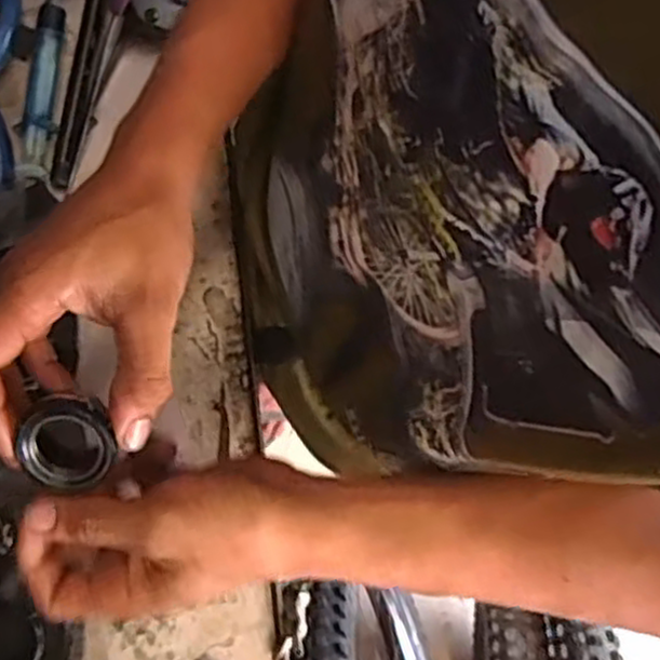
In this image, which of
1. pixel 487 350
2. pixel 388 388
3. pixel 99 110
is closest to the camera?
pixel 487 350

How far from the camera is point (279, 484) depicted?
0.38 m

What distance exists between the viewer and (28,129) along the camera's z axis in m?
0.51

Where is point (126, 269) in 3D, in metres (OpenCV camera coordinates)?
(-0.088, -0.027, 0.326)

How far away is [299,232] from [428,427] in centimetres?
12.9

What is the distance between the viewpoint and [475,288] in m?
0.32

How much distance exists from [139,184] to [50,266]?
0.05 meters

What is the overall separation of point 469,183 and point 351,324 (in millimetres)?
143

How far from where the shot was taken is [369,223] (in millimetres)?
360

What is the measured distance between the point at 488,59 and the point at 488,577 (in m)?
0.23

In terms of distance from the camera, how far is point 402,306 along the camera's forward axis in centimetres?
37.4

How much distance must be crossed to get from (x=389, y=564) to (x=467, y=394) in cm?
8.5

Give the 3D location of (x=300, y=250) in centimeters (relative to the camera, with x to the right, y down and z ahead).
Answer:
(-1.9, -4.5, 43.8)

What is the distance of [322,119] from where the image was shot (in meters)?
0.38

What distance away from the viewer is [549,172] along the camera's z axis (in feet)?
0.85

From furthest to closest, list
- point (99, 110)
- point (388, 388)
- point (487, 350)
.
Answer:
point (99, 110) > point (388, 388) > point (487, 350)

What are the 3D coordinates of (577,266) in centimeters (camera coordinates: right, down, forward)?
(7.4, -2.1, 27.0)

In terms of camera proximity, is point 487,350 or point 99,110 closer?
point 487,350

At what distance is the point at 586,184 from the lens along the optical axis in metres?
0.25

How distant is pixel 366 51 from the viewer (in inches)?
12.38

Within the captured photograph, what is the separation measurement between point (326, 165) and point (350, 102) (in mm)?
45
